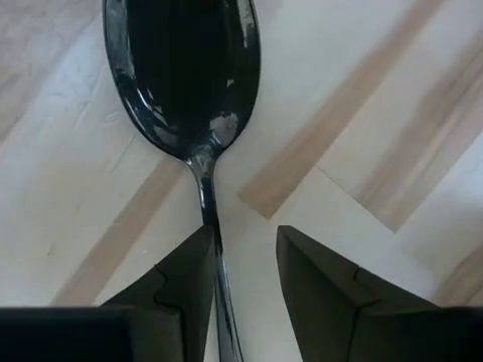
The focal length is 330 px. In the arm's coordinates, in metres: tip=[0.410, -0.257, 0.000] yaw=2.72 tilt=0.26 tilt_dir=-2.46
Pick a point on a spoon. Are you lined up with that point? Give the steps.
Spoon: pixel (182, 74)
Spot straight below the gripper: (245, 235)
Error right in the picture: about -0.022 m
Error up in the picture: about 0.054 m
Picture right, in the arm's axes = (cos(yaw), sin(yaw)) = (cos(2.72), sin(2.72)) = (-0.912, 0.409)
Picture up, in the arm's axes = (-sin(yaw), cos(yaw)) = (-0.409, -0.912)
Move = error right * picture right + error up * picture up = -0.022 * (-0.912, 0.409) + 0.054 * (-0.409, -0.912) = (-0.002, -0.058) m
Goal = tip + move = (0.410, -0.257) + (-0.002, -0.058) = (0.408, -0.315) m
Distance to move = sqrt((-0.002)^2 + (-0.058)^2) = 0.058 m
Lined up (within 0.02 m)? 0.058 >= 0.02, so no
